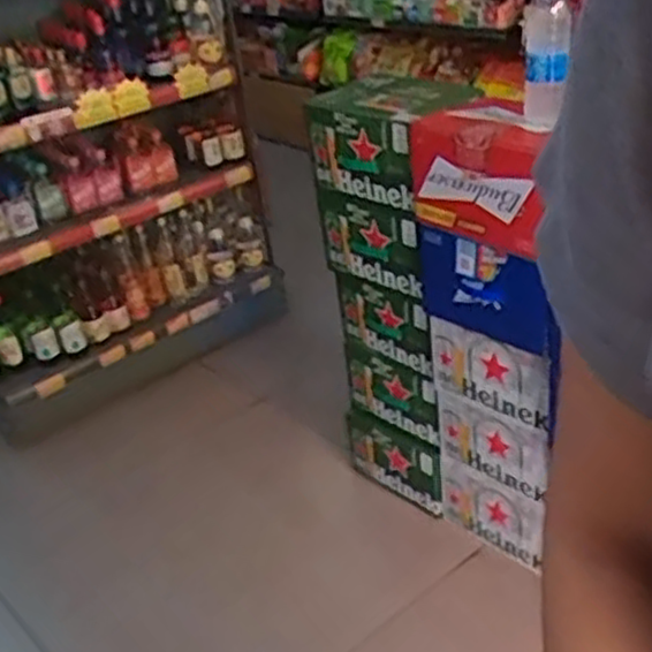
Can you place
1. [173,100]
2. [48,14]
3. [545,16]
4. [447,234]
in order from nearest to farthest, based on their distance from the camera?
[545,16]
[447,234]
[48,14]
[173,100]

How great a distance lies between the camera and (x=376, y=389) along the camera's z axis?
1.902 metres

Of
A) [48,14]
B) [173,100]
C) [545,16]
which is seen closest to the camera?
[545,16]

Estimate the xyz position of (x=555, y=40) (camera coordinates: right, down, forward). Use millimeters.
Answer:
(352, -436, 1288)

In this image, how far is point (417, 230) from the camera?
1548mm

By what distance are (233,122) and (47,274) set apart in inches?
28.52

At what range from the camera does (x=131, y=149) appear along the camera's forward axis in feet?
8.076

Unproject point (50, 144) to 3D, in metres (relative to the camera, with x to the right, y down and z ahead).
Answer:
(-0.749, -0.493, 2.373)

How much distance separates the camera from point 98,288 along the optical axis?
8.704ft

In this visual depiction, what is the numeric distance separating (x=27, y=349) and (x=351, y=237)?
53.16 inches

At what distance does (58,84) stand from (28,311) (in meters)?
0.682

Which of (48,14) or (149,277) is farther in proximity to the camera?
(149,277)

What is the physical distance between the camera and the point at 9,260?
2.448m

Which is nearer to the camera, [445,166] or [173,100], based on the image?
[445,166]

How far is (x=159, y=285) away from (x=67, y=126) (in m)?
0.540

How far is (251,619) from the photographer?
214.7 cm

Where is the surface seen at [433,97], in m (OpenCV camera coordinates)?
(0.203, -0.428, 1.588)

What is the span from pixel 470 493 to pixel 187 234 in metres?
1.326

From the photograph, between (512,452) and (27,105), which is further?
(27,105)

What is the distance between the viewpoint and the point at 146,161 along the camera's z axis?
2.518 m

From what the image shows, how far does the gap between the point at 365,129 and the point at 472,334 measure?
0.421 m

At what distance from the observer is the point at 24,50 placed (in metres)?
2.260

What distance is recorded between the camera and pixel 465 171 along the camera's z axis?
136.5 centimetres
